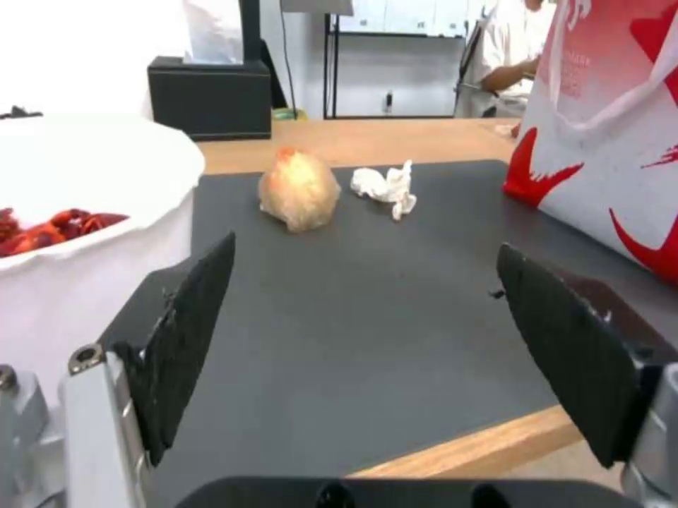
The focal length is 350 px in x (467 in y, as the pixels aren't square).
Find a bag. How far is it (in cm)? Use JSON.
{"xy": [215, 22], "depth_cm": 56.8}
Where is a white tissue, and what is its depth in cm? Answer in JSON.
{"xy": [392, 189], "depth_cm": 42.0}
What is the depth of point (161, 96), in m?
0.56
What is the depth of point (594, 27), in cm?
34.3
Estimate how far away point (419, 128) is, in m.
0.78
